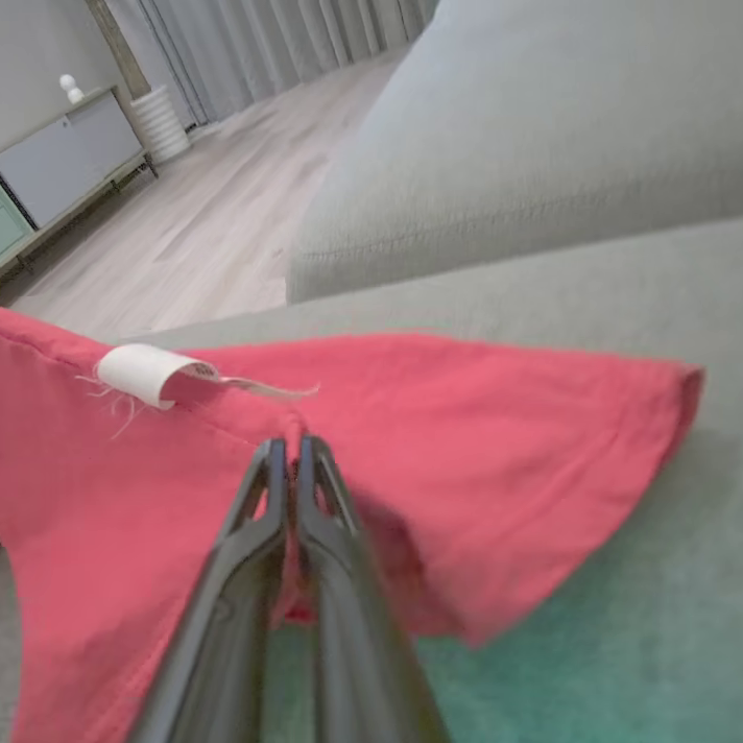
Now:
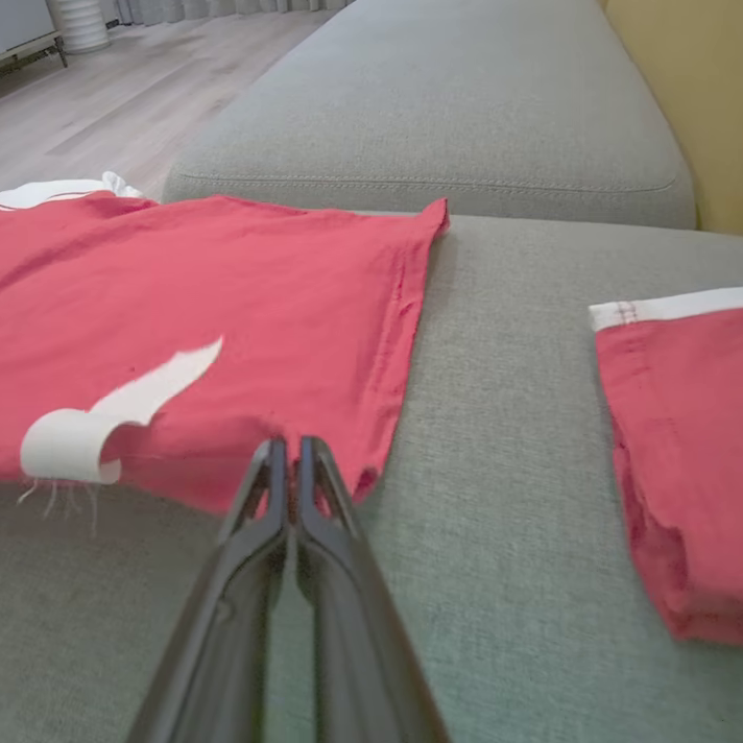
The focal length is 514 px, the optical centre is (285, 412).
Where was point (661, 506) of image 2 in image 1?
out of view
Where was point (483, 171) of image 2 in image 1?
out of view
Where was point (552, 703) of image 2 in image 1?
out of view
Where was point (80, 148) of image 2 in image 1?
[183, 247]
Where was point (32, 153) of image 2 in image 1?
[141, 264]
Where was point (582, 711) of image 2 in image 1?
out of view
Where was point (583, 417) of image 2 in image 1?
out of view
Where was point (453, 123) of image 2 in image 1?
[674, 89]
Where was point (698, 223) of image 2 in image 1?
out of view
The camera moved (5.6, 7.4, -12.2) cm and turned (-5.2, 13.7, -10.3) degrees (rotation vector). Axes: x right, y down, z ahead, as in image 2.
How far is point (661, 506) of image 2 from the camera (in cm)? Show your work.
Same point in image 1: out of view, so can't triangulate
Depth ≈ 15.0 cm
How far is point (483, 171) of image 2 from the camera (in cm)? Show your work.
Same point in image 1: out of view, so can't triangulate
Depth ≈ 47.1 cm
